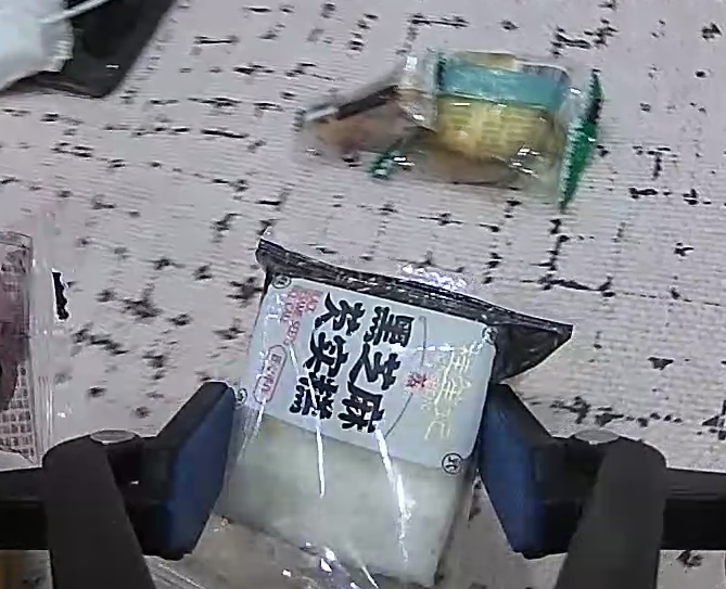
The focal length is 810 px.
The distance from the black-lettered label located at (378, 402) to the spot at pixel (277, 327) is 2.5 centimetres.
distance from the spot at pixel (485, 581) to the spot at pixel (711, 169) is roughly 16.0 centimetres
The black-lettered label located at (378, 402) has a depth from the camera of 13.6 centimetres.
